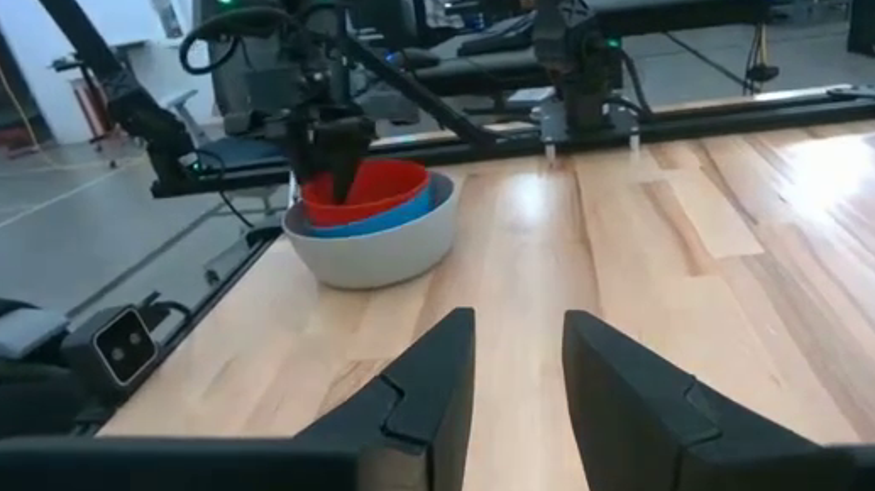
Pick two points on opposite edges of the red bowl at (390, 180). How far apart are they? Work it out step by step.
Actual size ~ 11.5 cm
Edge pixels: (305, 207), (427, 171)
Size in the image = sqrt((427 - 305)**2 + (207 - 171)**2) = 127 px
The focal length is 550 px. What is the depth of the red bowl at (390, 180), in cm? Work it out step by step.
Distance from the camera = focal length * actual size / size in the image = 550 * 11.5 / 127 = 49.8 cm
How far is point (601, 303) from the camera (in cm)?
40.5
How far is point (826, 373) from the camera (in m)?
0.311
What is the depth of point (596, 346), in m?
0.086
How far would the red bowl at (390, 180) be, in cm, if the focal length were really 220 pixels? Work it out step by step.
Distance from the camera = focal length * actual size / size in the image = 220 * 11.5 / 127 = 19.9 cm
